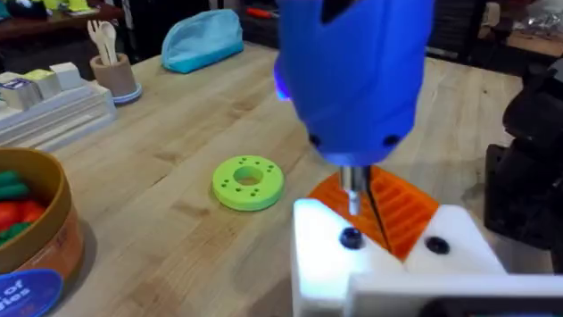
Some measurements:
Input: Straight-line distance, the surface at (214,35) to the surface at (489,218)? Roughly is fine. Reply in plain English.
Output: Somewhere around 62 cm.
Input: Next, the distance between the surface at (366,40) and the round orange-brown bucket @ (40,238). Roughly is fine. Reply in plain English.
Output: Around 26 cm.
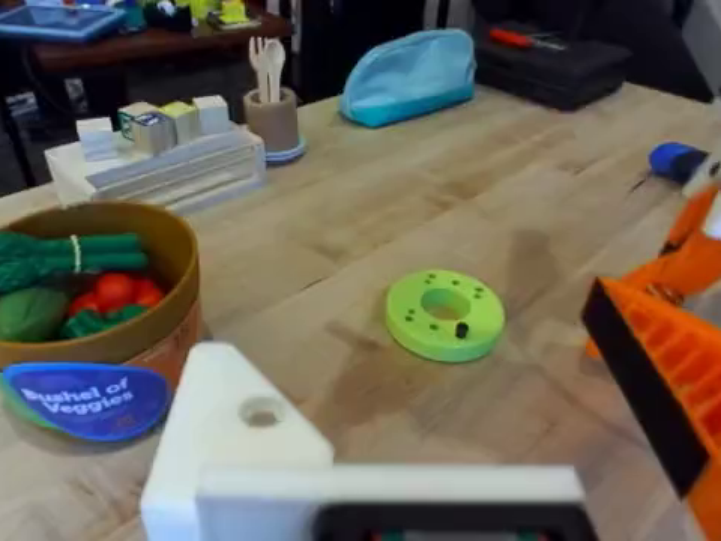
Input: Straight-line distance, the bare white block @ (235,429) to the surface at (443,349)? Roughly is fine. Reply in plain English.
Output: Somewhere around 30 cm.
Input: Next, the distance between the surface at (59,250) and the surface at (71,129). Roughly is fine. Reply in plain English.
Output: Around 264 cm.
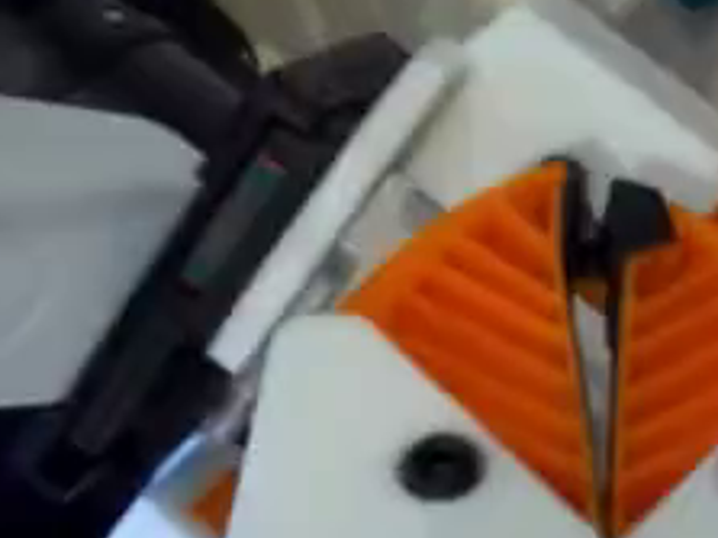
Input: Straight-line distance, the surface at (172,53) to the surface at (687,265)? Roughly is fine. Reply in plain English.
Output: Somewhere around 12 cm.
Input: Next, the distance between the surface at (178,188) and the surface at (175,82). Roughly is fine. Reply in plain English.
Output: Around 3 cm.
